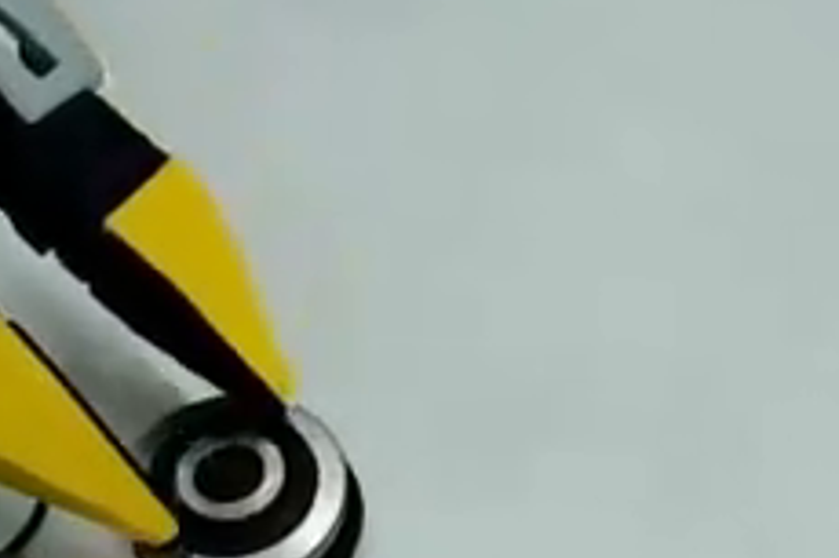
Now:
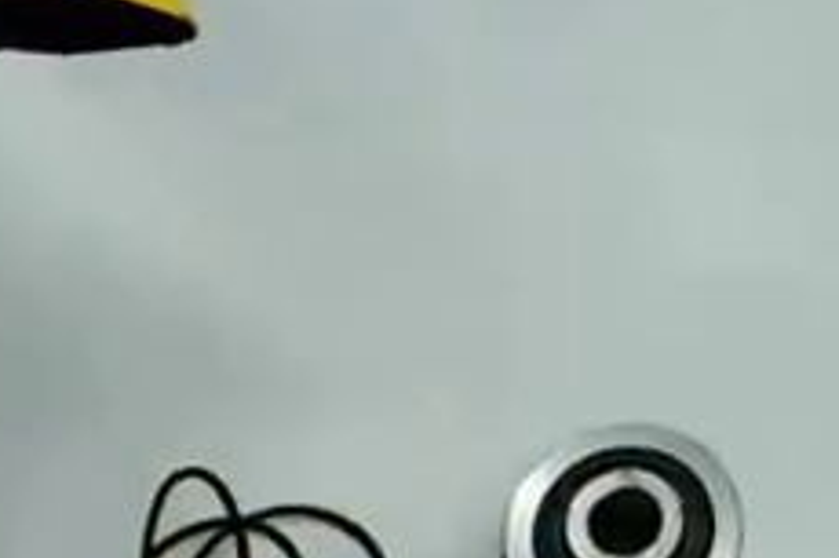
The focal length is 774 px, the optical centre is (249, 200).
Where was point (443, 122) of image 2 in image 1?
[227, 125]
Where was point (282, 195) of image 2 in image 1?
hidden
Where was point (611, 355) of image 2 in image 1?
[301, 342]
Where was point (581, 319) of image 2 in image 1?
[286, 308]
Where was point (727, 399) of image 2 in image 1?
[398, 399]
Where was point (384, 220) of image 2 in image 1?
hidden
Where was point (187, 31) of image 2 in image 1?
moved
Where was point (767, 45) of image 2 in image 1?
[553, 108]
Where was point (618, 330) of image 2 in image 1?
[315, 322]
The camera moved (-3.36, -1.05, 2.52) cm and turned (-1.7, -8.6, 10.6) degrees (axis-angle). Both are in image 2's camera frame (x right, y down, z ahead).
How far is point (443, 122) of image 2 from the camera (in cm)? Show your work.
Same point in image 1: (227, 125)
Lens distortion: small
Corrected for the turn = (227, 125) rotated by (1.7, 8.6, -10.6) degrees = (327, 96)
Shift in x = 327 − 443 = -116 px
Pixels from centre = 327 − 249 = 78 px
Depth = (focal length × move right − pixels from centre × move ahead) / shift = (774 × (-3.36) − 78 × 2.52) / (-116) = (-2600.64 − 196.56) / (-116) = -2797.2 / (-116) = 24.1 cm
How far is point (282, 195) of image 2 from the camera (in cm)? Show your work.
Same point in image 1: hidden, so can't triangulate
Estimated depth ≈ 23.8 cm
